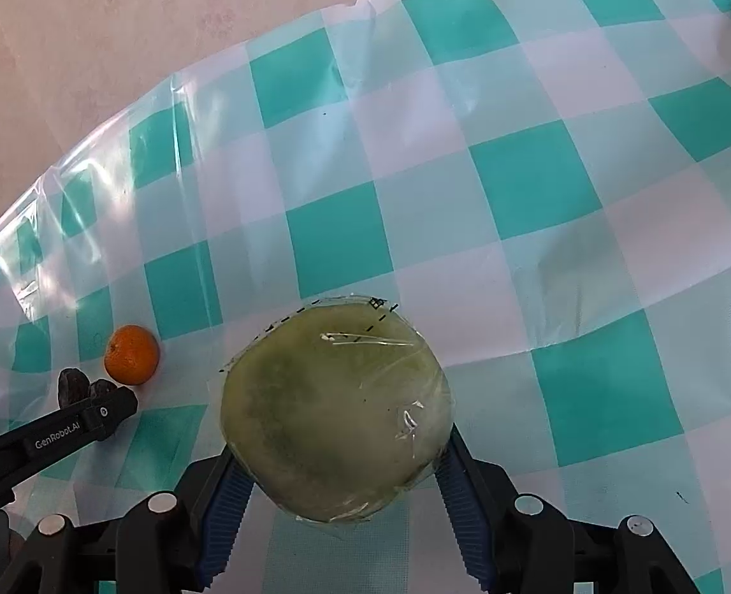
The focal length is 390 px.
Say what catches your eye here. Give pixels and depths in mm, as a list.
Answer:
- pink wall [120,36]: 512 mm
- tangerine [131,355]: 225 mm

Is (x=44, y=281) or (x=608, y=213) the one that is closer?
(x=608, y=213)

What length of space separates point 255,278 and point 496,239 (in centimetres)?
14.3

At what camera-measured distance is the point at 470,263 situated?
190 mm

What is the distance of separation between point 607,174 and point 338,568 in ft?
0.702

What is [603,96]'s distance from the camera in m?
0.168

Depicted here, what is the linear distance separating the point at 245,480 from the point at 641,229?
0.588 feet

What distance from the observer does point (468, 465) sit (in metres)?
0.090

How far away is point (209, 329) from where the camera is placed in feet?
0.792

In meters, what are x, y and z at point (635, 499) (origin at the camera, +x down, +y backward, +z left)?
(0.068, -0.100, -0.097)

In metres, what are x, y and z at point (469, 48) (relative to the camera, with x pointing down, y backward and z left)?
(-0.149, -0.194, -0.063)

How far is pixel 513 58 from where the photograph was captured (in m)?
0.187

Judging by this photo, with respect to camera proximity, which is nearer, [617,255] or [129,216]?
[617,255]

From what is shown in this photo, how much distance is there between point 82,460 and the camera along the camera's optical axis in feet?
0.654

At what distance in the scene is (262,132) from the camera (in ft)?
0.761

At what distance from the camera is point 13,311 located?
1.006 ft

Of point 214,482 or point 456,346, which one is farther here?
point 456,346

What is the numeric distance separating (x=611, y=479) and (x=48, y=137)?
1085 millimetres
